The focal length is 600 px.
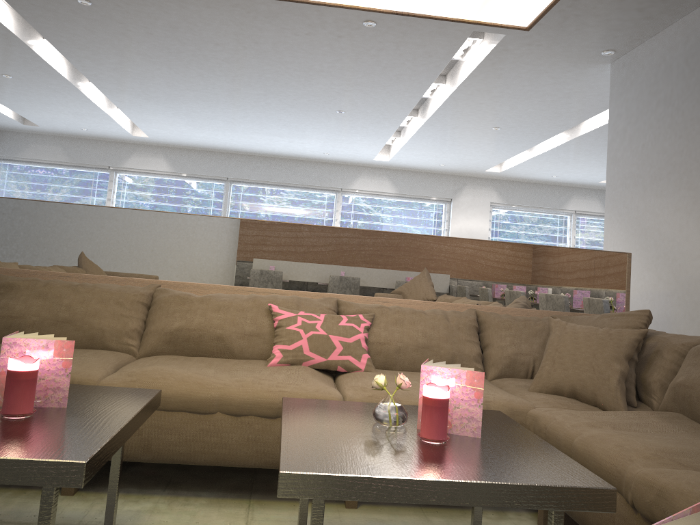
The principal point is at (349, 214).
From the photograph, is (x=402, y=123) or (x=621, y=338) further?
(x=402, y=123)

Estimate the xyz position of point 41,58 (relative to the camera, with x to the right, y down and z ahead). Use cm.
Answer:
(-280, -142, 548)

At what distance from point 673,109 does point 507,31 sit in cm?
116

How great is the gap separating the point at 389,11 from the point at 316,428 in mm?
1776

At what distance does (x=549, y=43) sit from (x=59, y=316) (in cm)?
352

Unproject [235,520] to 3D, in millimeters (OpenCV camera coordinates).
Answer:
(-354, 945, 1868)

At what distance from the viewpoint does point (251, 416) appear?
198 cm

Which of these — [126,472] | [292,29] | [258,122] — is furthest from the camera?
[258,122]

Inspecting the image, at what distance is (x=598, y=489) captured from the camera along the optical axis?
1173 mm

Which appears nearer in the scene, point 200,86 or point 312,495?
point 312,495

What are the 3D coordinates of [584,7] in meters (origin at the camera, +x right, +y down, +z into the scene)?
(1.42, -1.25, 3.66)

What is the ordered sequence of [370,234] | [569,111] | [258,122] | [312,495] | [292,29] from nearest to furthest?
[312,495] < [370,234] < [292,29] < [569,111] < [258,122]

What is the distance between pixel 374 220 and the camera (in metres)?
9.66

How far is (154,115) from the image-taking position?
7.33m

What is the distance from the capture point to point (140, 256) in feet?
9.24

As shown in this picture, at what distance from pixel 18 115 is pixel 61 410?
8129mm

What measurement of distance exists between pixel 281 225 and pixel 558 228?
7996mm

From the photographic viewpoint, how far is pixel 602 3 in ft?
11.8

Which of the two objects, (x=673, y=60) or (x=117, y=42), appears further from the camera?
(x=117, y=42)

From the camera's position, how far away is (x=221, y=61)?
516 cm

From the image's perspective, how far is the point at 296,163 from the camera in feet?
31.0

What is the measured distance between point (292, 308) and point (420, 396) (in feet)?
3.71

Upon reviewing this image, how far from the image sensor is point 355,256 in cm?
292
